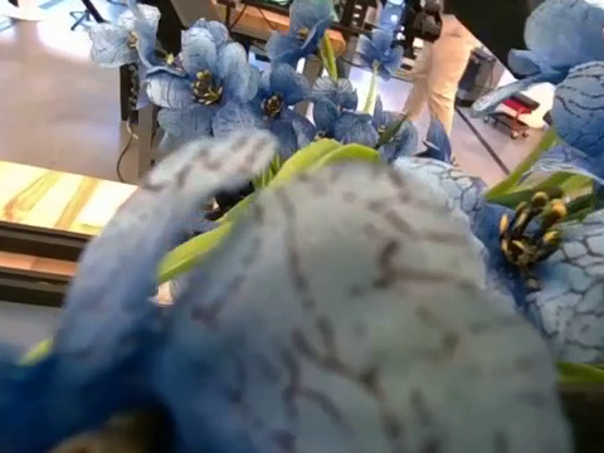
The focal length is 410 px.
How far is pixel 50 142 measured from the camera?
6.409 feet

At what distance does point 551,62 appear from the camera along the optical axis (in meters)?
0.105

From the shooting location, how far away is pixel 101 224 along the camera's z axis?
436mm

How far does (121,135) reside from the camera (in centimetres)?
213.6

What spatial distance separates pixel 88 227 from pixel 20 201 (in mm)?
75

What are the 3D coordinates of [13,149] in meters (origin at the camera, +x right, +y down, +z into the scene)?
(-1.250, -0.336, 1.860)

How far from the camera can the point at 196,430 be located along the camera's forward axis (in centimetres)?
3.8

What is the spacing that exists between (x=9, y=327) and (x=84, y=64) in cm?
283.8

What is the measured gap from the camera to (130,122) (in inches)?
85.29

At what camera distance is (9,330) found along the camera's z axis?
1.075 ft

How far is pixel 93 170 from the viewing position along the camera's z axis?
1.862m

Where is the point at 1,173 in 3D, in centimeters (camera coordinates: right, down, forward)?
(-32.5, -5.8, 46.5)

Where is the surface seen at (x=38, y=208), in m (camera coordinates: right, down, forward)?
(-0.267, -0.018, 0.433)

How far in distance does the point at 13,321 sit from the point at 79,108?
225.1cm

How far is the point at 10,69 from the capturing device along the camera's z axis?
241.1 centimetres
